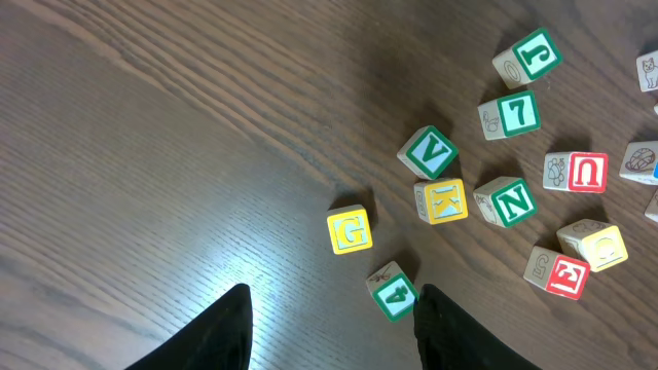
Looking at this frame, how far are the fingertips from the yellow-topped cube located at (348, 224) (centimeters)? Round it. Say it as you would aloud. Sixteen centimetres.
